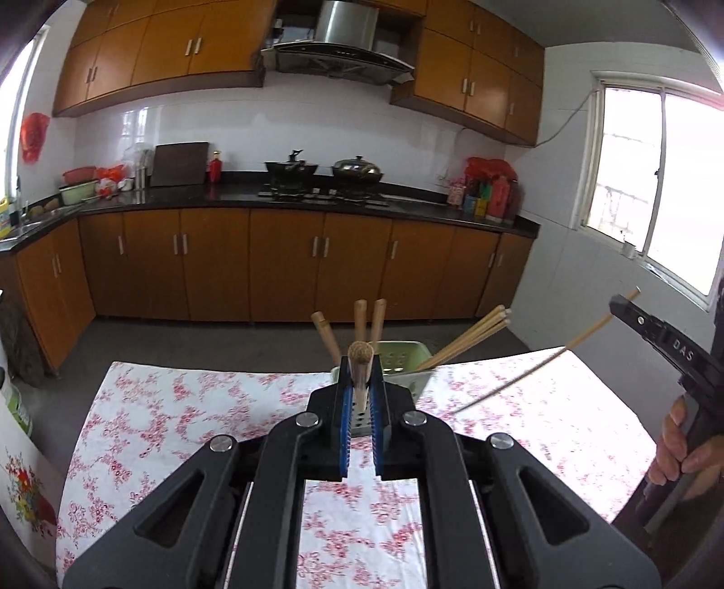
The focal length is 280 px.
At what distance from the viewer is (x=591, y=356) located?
4.416 feet

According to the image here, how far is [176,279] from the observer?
129.9 cm

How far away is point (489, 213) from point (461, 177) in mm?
400

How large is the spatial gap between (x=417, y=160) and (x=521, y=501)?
2170mm

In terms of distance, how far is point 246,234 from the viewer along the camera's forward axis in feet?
4.284

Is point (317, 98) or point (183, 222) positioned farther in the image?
point (317, 98)

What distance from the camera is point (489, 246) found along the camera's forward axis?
67.76 inches

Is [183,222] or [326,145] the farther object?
[326,145]

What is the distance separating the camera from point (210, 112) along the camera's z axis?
53.83 inches

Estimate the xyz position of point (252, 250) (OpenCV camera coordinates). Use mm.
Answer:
(-563, -228, 1355)

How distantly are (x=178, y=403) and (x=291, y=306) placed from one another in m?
1.222

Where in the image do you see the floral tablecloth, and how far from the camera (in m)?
[181, 408], 0.357 m

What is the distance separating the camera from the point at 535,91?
1.424m

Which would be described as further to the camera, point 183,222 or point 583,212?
point 583,212

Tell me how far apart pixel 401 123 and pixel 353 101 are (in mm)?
385

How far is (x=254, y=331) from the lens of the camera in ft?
5.163

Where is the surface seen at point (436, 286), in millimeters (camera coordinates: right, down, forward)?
(486, -51, 1768)

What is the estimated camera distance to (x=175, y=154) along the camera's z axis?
1.375 m
